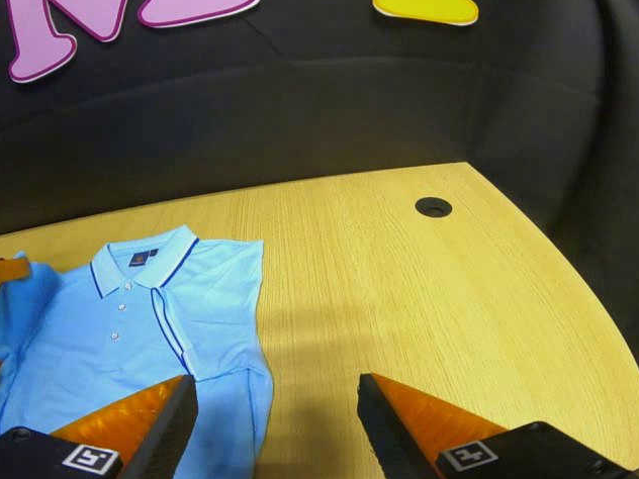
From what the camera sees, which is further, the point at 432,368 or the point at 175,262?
the point at 175,262

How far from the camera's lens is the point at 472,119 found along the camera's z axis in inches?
18.61

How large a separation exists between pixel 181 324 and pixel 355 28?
0.451m

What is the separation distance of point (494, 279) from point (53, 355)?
514 mm

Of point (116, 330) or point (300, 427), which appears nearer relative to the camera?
point (300, 427)

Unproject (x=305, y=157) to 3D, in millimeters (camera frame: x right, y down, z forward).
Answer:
(-19, -149, 502)

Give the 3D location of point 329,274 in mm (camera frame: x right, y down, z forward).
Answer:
(11, 44, 356)

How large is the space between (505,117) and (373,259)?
389 millimetres

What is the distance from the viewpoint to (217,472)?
174mm

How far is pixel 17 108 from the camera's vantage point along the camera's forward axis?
0.279 metres

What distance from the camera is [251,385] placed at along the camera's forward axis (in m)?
0.239

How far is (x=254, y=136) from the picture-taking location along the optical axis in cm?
45.2

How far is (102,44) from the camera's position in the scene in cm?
26.3

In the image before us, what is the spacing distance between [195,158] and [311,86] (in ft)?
0.714

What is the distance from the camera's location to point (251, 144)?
18.16 inches

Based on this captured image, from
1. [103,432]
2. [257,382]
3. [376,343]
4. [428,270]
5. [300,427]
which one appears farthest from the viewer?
[428,270]

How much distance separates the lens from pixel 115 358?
0.869 feet

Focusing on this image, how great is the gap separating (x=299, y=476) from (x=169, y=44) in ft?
1.684

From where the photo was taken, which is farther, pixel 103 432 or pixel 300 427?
pixel 300 427

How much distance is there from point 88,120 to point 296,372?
1.508 feet

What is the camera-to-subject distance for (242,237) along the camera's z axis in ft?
1.414

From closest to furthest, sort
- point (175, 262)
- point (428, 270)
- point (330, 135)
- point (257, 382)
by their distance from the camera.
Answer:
point (257, 382) → point (428, 270) → point (175, 262) → point (330, 135)

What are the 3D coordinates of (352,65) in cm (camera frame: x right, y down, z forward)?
(5.2, -26.3, 37.6)
